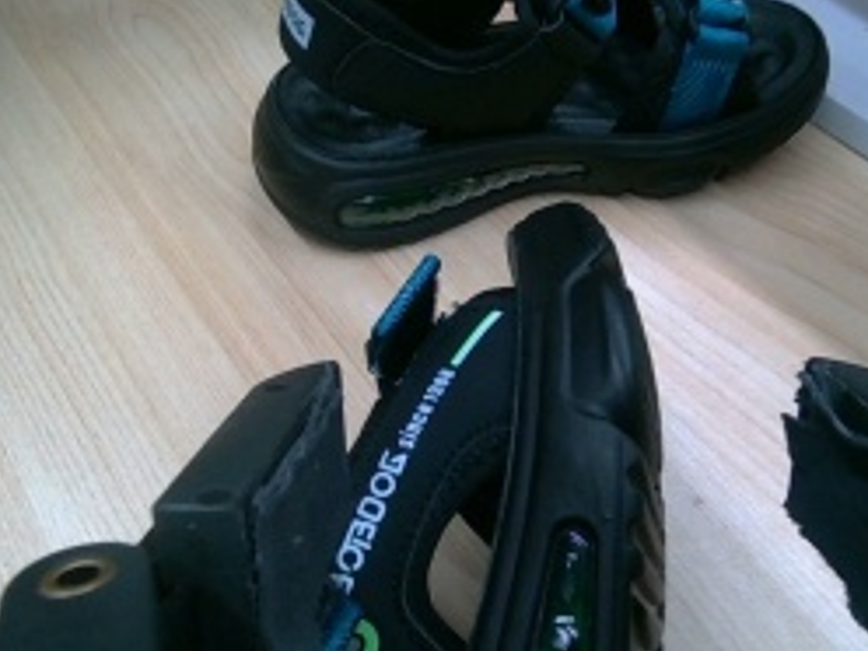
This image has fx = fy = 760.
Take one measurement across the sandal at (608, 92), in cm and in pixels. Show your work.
Real size ~ 17.8 cm
Edges: (267, 92), (820, 92)
Size in the image = 820 - 267 = 553 px
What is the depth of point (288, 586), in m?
0.074
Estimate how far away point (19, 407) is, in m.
0.208
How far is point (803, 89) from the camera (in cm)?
24.7
